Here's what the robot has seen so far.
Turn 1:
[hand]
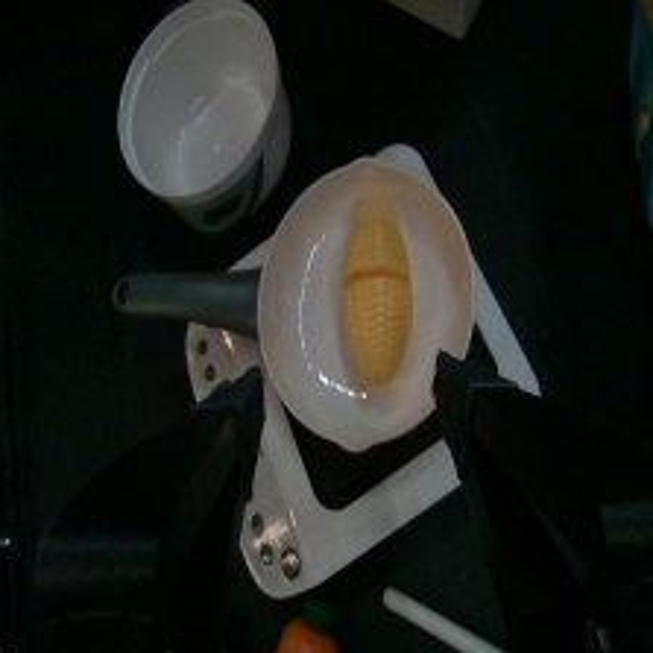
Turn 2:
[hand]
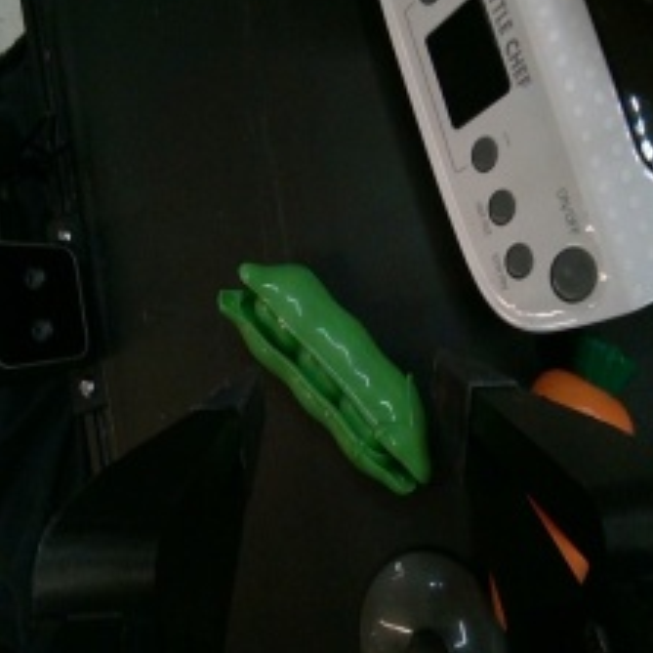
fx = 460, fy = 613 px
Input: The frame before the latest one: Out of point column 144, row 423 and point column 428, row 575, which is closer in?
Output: point column 428, row 575
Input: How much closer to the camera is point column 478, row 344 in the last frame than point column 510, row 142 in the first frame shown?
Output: 13.2 cm
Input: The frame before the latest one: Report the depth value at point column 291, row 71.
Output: 35.5 cm
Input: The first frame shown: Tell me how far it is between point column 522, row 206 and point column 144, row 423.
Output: 27.8 cm
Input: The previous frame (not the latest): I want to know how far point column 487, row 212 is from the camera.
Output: 29.8 cm
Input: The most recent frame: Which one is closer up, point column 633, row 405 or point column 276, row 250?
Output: point column 633, row 405
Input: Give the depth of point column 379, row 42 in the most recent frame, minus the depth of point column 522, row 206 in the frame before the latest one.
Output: -10.7 cm
